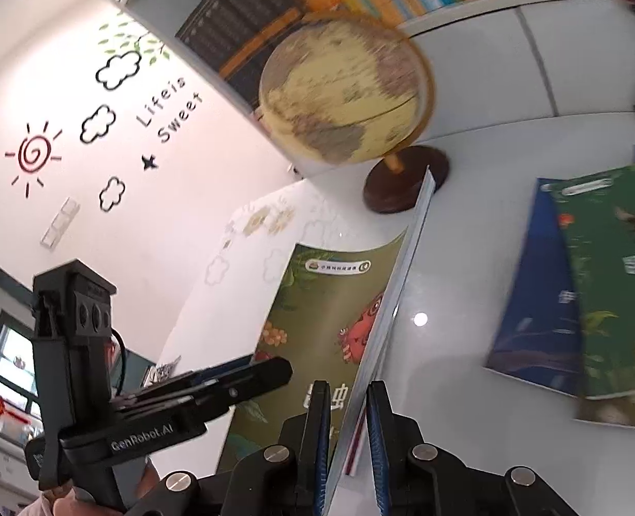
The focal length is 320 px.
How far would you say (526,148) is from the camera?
0.332 meters

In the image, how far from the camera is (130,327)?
129.4 centimetres

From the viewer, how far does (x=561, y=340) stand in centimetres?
19.0

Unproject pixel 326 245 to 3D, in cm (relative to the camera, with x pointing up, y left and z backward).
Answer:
(1.9, -1.3, -47.3)

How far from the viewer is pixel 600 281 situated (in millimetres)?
180

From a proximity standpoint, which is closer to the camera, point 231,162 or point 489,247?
point 489,247

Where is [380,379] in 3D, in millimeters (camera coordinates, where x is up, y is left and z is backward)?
(-115, -60, -284)

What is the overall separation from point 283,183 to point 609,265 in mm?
1906

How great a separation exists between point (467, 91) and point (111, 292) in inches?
18.84

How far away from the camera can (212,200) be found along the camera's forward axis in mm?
1646

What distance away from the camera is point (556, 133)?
0.311 meters

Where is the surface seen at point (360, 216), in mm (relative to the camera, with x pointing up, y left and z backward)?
(61, -63, -462)

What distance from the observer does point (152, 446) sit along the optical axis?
0.410 feet

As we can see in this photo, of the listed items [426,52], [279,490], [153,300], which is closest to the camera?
[279,490]

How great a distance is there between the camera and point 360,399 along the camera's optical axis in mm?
113

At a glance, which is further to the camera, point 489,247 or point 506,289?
point 489,247

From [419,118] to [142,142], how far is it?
157.3 cm

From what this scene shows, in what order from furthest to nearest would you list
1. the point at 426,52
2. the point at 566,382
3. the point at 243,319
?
the point at 243,319 → the point at 426,52 → the point at 566,382

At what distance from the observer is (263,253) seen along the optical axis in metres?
0.586

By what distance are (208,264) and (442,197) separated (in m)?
0.571

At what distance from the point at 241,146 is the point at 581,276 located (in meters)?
1.844

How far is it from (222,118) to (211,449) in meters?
1.794

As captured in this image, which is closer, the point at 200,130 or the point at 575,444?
the point at 575,444
